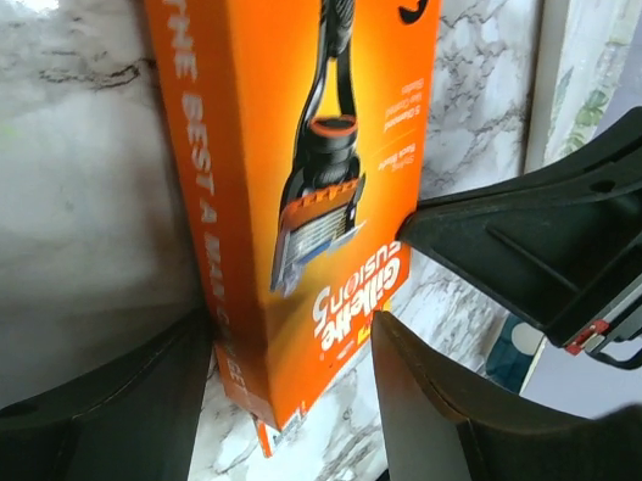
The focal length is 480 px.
Question: What's the as-the-crow-flies distance from the surface at x=85, y=239 to the surface at x=133, y=447 (millimetres)? Tell me briefly.
Answer: Around 50 mm, point to point.

Question: More than 90 mm between the camera and the surface at x=442, y=24? (Y/N)
Answer: Y

Question: Please report the distance between the lens and the surface at x=85, y=239. [millimetres] Tell me briefly.
Answer: Around 108 mm.

Question: The surface at x=60, y=102: less than 45 mm from camera? (Y/N)
Answer: N

Question: distance from camera to the surface at x=288, y=308 (millimetres)? Answer in a sentence.
Answer: The camera is 141 mm from the surface at x=288, y=308.

Question: What distance is there between the surface at x=288, y=308 and the surface at x=507, y=331 (millimetres)? Answer in a sentence.
Answer: I'd say 529 mm.

Question: Which one is farther, camera-wise: the surface at x=133, y=447 or the surface at x=507, y=331? Answer in a sentence.
Answer: The surface at x=507, y=331 is further away.

